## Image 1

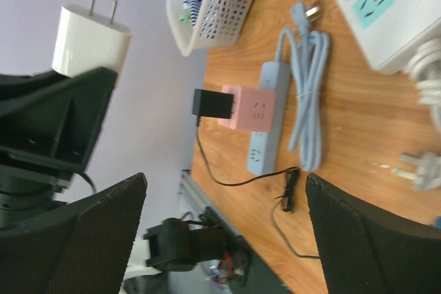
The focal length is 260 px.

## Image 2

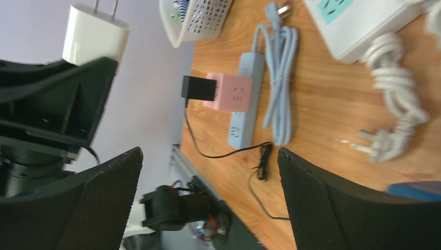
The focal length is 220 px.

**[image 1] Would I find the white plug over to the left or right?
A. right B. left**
B. left

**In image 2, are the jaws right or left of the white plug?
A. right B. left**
A. right

